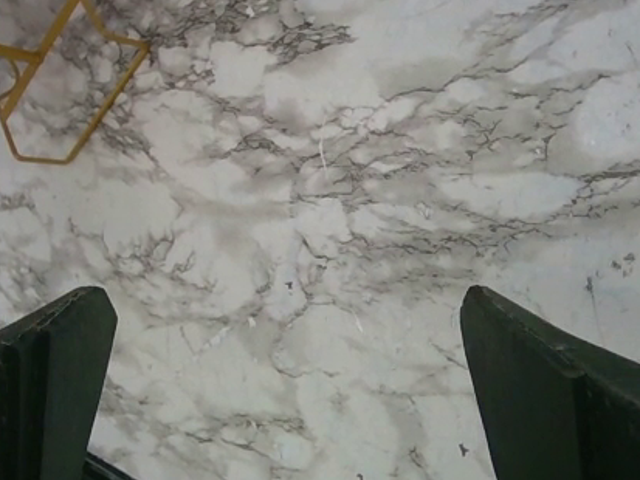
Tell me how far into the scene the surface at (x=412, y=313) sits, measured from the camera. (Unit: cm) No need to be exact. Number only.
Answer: 37
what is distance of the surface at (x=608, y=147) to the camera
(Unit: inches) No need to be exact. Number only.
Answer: 12
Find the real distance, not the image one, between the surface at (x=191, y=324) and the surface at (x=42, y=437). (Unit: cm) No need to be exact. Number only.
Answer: 38
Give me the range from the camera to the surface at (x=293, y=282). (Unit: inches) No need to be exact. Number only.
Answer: 17
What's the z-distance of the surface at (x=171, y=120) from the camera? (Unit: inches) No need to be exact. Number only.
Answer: 19
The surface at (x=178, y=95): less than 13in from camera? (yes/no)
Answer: no
